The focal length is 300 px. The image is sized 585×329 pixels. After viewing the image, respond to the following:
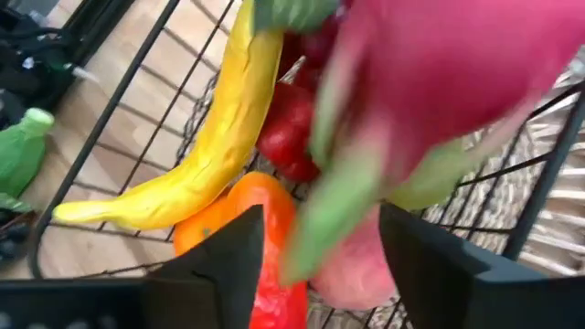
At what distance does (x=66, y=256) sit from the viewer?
34.1 cm

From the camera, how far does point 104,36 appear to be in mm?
420

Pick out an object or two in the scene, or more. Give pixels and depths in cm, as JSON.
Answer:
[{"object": "pink dragon fruit", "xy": [439, 82], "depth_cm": 10.3}, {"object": "yellow banana", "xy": [210, 147], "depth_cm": 18.7}]

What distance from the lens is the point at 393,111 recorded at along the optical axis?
0.370 feet

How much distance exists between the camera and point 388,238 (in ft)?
0.318

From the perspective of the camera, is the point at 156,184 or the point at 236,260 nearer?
the point at 236,260

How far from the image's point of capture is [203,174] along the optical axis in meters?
0.192

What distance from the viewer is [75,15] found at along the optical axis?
1.435ft

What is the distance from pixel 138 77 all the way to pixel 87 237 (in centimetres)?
20.1

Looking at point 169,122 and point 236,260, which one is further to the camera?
point 169,122

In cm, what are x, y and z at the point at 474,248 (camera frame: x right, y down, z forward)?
(4.2, 2.0, 7.0)

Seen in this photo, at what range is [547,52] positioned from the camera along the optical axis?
3.88 inches

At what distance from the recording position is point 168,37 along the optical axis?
1.213 feet

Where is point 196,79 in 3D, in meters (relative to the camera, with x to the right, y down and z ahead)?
(-0.116, -0.097, 0.339)

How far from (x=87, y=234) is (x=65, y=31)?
0.296 m

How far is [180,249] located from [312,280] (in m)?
0.103

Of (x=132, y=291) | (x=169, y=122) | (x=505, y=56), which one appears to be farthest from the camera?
(x=169, y=122)

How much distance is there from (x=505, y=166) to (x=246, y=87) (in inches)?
7.48
